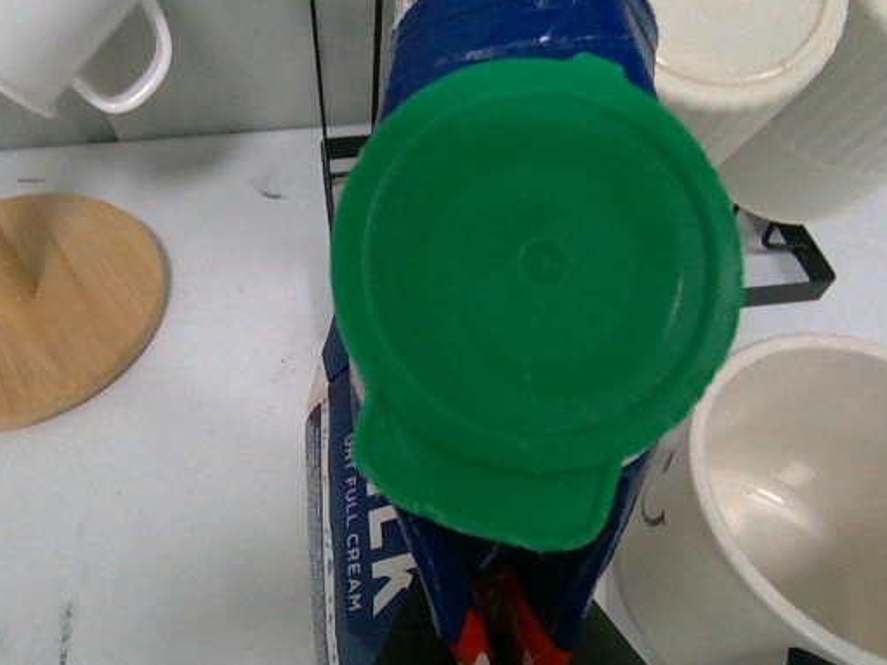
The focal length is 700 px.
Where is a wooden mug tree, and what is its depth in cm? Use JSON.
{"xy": [7, 308], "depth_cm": 27.8}
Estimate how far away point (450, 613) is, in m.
0.069
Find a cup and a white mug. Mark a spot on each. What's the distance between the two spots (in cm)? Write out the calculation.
Cup: at (823, 499), depth ≈ 23.6 cm
White mug: at (7, 4), depth ≈ 19.2 cm
Offset across the image ≈ 29.4 cm
Depth offset = 23.6 - 19.2 = 4.4 cm
Total distance = sqrt(offset across the image^2 + depth offset^2) = sqrt(29.4^2 + 4.4^2) = 29.7 cm
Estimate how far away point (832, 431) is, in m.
0.216
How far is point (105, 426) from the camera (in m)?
0.267
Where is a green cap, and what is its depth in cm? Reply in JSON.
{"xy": [537, 282], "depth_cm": 5.8}
